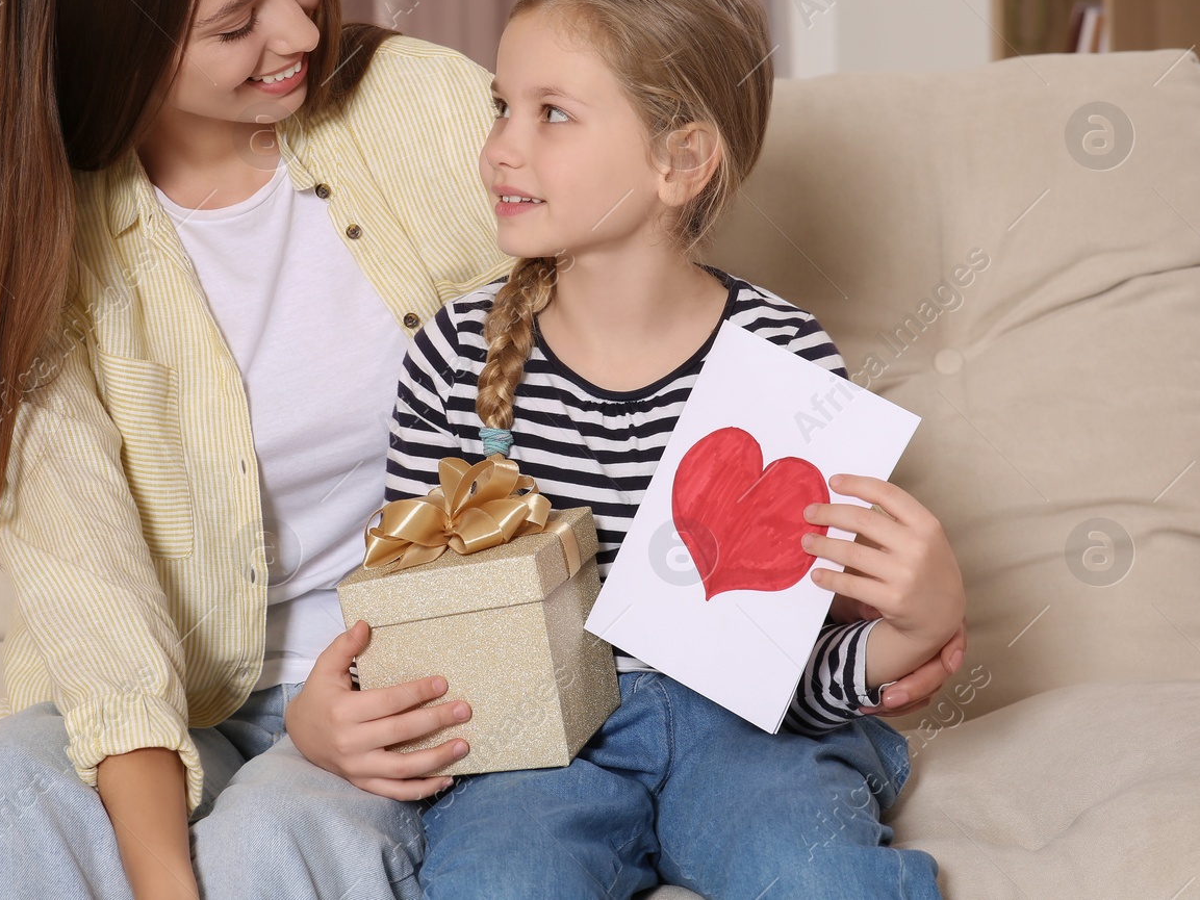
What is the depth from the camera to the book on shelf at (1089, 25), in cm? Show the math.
Edges: (1086, 3), (1086, 53)
Real size across the line of sight ≈ 9.8 cm
Apparent size = 53 − 3 = 50 px
Focal length ≈ 1380 px
Depth = focal length × real size / apparent size = 1380 × 9.8 / 50 = 270.5 cm
